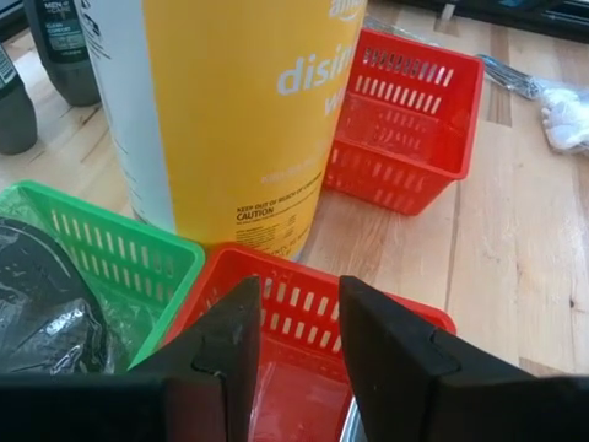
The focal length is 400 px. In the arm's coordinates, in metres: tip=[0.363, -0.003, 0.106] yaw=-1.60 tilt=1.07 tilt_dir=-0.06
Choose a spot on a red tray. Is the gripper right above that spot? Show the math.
Red tray: pixel (303, 393)
Spot straight below the gripper: (277, 417)
Error right in the picture ≈ 0.014 m
Error up in the picture ≈ 0.011 m
Picture right, in the arm's axes = (cos(yaw), sin(yaw)) = (cos(-1.60), sin(-1.60)) = (-0.029, -1.000)
Picture up, in the arm's axes = (-sin(yaw), cos(yaw)) = (1.000, -0.029)
Move = error right × picture right + error up × picture up = 0.014 × (-0.029, -1.000) + 0.011 × (1.000, -0.029) = (0.011, -0.014) m
Target = tip + move = (0.363, -0.003) + (0.011, -0.014) = (0.374, -0.017) m
Distance to move = √(0.011² + (-0.014)²) = 0.018 m
Lined up (within 0.02 m)? 0.018 < 0.02, so yes
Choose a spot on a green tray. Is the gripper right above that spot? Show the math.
Green tray: pixel (139, 264)
Spot straight below the gripper: (277, 417)
Error right in the picture ≈ -0.076 m
Error up in the picture ≈ 0.067 m
Picture right, in the arm's axes = (cos(yaw), sin(yaw)) = (cos(-1.60), sin(-1.60)) = (-0.029, -1.000)
Picture up, in the arm's axes = (-sin(yaw), cos(yaw)) = (1.000, -0.029)
Move = error right × picture right + error up × picture up = -0.076 × (-0.029, -1.000) + 0.067 × (1.000, -0.029) = (0.069, 0.074) m
Target = tip + move = (0.363, -0.003) + (0.069, 0.074) = (0.432, 0.071) m
Distance to move = √(0.069² + 0.074²) = 0.101 m
Lined up (within 0.02 m)? 0.101 ≥ 0.02, so no
